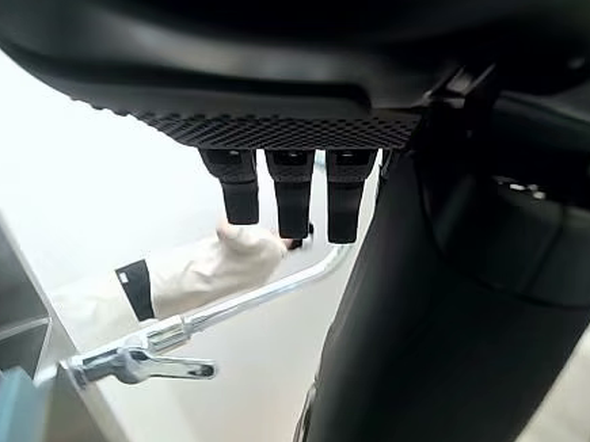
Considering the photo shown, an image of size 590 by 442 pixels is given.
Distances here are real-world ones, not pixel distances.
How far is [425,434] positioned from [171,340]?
19.99 inches

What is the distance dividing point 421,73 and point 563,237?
0.028 metres

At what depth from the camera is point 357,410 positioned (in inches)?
2.73

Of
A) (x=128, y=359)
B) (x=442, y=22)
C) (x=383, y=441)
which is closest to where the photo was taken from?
(x=442, y=22)

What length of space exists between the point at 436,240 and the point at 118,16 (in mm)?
48

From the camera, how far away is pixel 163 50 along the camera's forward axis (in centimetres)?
5.3

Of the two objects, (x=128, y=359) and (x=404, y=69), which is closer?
(x=404, y=69)

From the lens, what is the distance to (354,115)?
6.6 cm

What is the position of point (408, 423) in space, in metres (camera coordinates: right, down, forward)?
(0.019, 0.034, 0.068)

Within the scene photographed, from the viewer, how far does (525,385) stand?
0.202 ft

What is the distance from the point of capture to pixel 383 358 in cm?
6.4

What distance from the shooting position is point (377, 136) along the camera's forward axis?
7.5 cm

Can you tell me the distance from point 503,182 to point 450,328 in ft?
0.073

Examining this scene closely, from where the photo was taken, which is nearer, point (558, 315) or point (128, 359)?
point (558, 315)

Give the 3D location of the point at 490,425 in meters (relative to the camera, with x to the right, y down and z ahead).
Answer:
(0.032, 0.033, 0.066)

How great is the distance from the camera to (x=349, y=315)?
0.233ft

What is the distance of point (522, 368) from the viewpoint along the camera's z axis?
60 millimetres

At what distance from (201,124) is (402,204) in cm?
4.1

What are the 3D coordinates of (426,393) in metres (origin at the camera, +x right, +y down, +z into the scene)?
(0.021, 0.028, 0.065)

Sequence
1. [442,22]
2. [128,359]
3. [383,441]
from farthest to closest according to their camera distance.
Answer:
[128,359], [383,441], [442,22]

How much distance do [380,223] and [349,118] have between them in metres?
0.018

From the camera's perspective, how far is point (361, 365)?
0.067 m
